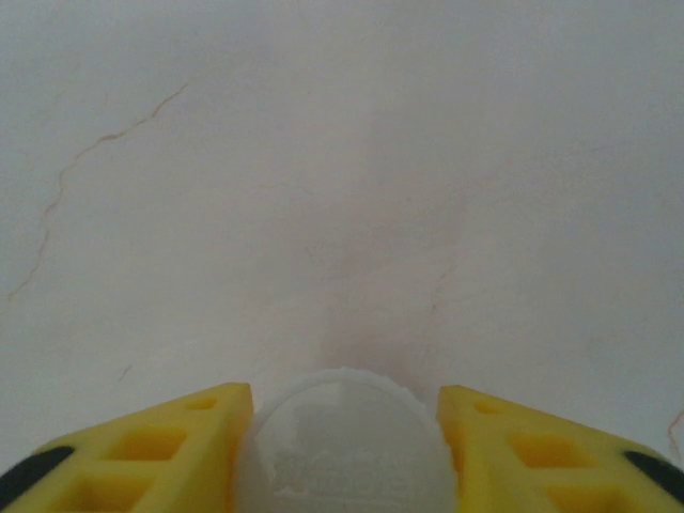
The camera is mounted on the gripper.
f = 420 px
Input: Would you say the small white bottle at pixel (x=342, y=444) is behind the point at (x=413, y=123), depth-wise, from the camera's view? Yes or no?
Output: no
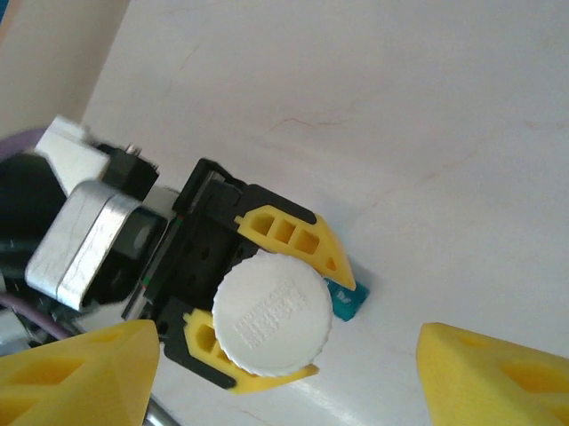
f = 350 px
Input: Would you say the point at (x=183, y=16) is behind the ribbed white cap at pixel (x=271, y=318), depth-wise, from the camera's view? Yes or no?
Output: yes
